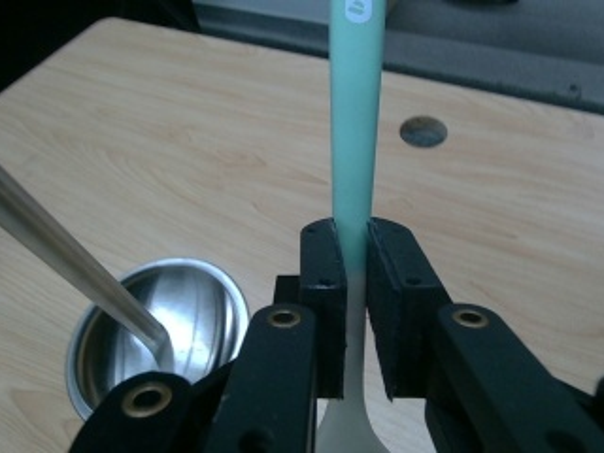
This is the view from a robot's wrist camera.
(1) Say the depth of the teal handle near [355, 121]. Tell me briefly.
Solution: Somewhere near 3.4 inches.
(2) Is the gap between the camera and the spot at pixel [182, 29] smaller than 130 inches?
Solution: Yep.
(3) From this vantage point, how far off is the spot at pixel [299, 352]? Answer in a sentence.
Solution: I'd say 2.4 inches.
